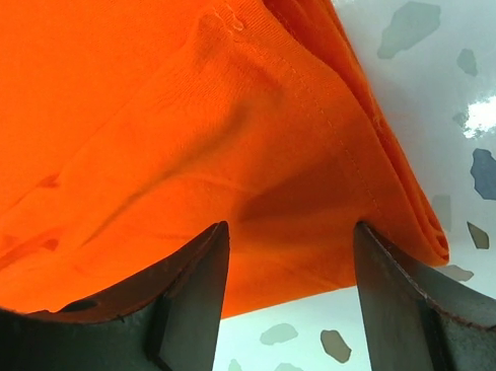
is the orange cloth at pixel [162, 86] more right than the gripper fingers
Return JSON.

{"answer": false}

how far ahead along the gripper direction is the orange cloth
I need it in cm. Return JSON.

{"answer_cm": 3.6}

